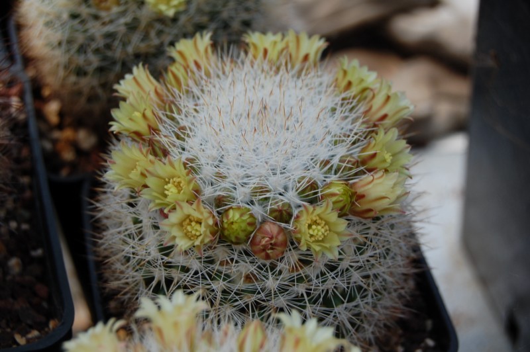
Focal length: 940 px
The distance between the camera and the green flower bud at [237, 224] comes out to 9.4 inches.
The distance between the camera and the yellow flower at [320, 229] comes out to 9.3 inches.
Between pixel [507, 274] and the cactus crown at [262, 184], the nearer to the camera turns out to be the cactus crown at [262, 184].
